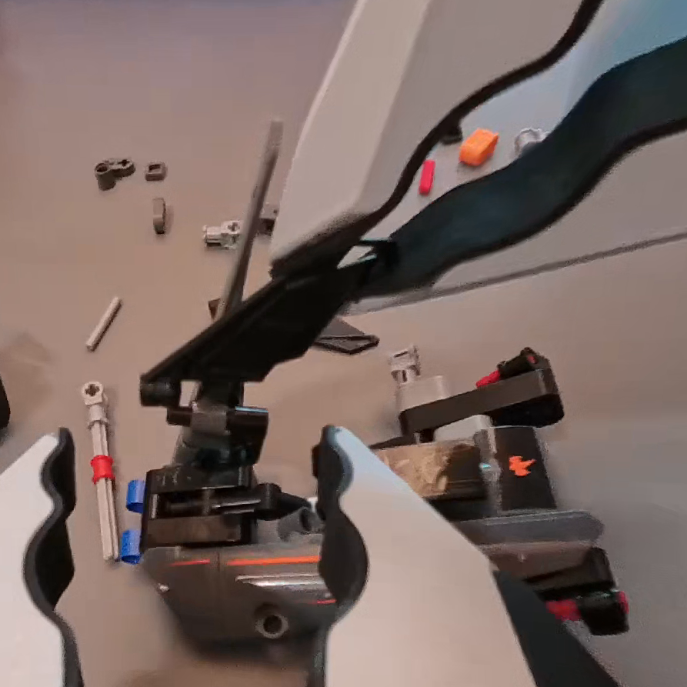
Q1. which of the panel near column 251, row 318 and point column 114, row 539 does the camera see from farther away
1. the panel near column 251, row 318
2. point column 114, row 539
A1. 2.

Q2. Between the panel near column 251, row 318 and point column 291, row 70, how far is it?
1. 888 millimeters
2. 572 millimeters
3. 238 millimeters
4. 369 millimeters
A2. 3.

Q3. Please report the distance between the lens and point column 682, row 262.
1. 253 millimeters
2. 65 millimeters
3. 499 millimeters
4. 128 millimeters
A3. 1.

